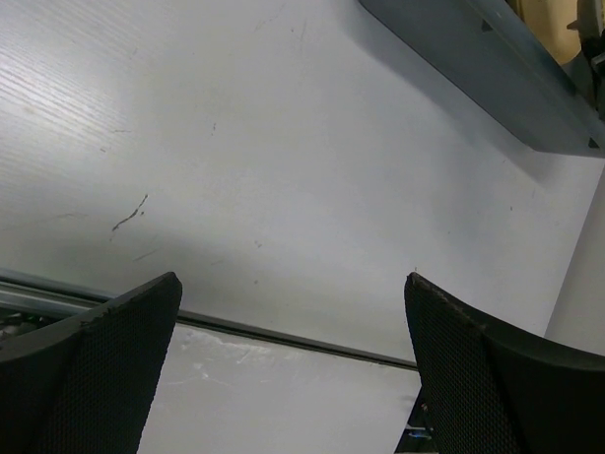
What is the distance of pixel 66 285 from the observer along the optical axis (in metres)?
0.307

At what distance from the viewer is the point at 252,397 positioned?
0.415 m

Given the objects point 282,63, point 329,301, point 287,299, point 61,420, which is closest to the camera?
point 61,420

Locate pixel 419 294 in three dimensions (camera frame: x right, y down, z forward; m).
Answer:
(0.038, 0.022, 0.124)

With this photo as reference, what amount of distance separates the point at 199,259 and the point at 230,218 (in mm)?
48

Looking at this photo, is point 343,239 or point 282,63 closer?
point 282,63

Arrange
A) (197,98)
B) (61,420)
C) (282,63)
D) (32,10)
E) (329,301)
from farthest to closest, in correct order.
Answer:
(329,301)
(282,63)
(197,98)
(32,10)
(61,420)

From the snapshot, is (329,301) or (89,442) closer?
(89,442)

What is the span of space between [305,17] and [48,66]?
23.0cm

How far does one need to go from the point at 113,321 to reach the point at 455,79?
50.1 cm

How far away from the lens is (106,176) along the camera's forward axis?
12.22 inches

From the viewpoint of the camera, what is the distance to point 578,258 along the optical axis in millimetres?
800

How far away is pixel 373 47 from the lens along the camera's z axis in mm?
430

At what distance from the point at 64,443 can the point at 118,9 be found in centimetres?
31.6

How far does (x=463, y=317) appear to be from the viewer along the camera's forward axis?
9.6 cm

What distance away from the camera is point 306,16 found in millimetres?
381

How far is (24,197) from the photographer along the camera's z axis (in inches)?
11.15

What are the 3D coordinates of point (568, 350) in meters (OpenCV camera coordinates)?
(0.053, 0.025, 0.076)

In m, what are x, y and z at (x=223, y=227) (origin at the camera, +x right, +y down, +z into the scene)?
(-0.076, 0.000, 0.370)

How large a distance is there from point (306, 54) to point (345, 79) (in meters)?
0.053

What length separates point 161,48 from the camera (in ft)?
1.036

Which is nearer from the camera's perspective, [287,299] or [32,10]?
[32,10]

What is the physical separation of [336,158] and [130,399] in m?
0.356
